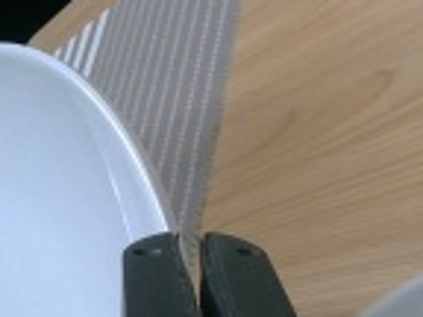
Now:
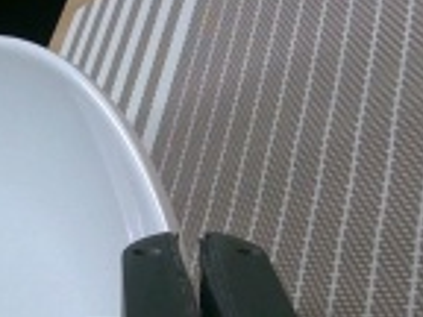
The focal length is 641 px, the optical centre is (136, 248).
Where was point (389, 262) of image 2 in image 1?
hidden
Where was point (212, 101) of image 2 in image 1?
hidden
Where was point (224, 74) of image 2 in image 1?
hidden
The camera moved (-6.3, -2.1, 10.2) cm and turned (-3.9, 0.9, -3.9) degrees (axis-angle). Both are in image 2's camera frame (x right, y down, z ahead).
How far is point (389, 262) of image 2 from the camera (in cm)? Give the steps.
Match in image 1: hidden, so can't triangulate
Estimated depth ≈ 18.1 cm
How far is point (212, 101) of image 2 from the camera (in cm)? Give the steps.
Match in image 1: hidden, so can't triangulate
Estimated depth ≈ 28.6 cm
